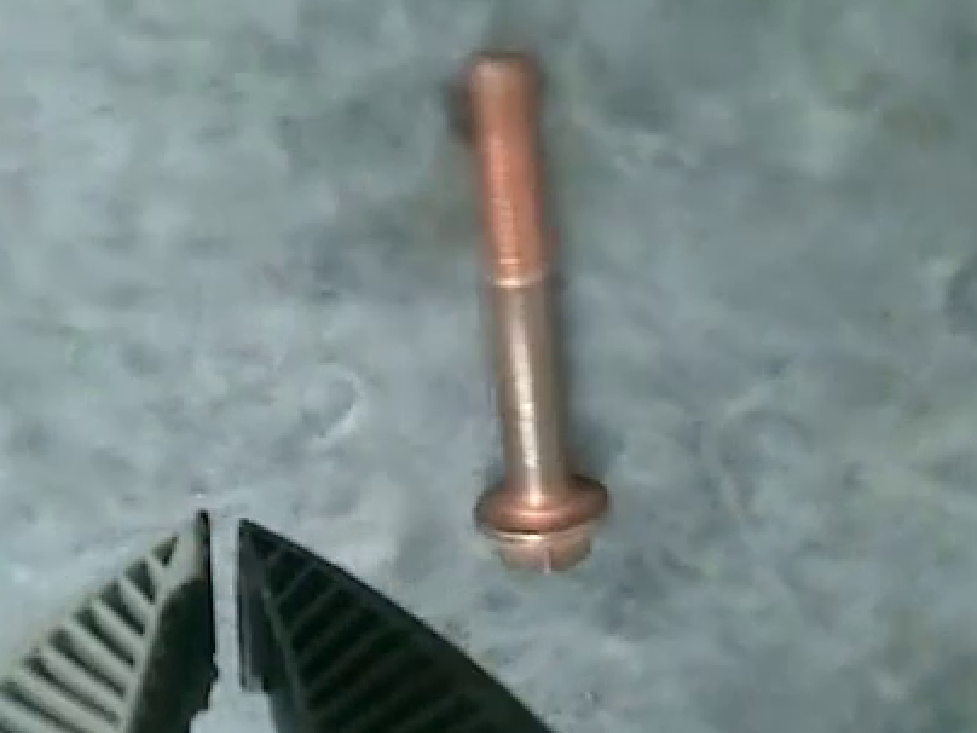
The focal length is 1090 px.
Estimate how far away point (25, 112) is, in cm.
13.9
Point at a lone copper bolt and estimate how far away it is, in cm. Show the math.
Location: (518, 313)
Edge pixels: (526, 56), (543, 566)
Size in pixels = √((543 − 526)² + (566 − 56)²) = 510 px
Real size ≈ 7.3 cm
Depth = focal length × real size / size in pixels = 1090 × 7.3 / 510 = 15.6 cm
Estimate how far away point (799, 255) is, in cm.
14.9
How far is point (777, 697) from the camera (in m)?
0.18
